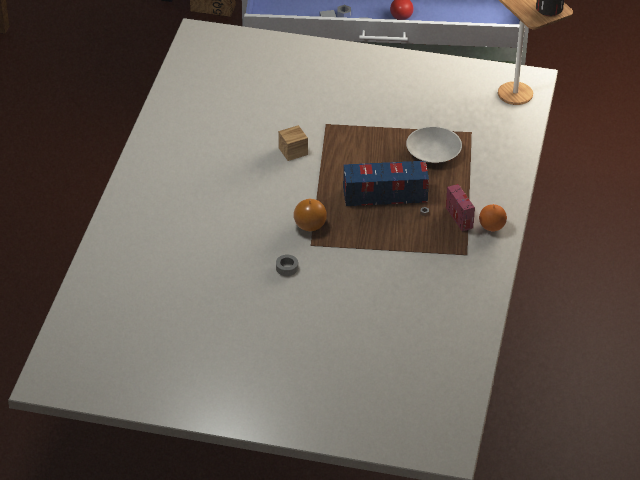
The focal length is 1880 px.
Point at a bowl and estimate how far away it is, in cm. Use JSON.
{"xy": [434, 144], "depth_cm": 465.9}
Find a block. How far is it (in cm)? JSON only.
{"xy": [293, 143], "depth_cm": 458.7}
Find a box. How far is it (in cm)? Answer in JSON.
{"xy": [385, 183], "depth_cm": 445.5}
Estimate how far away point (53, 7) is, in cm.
609.4
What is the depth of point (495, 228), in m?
4.408
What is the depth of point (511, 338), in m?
5.024
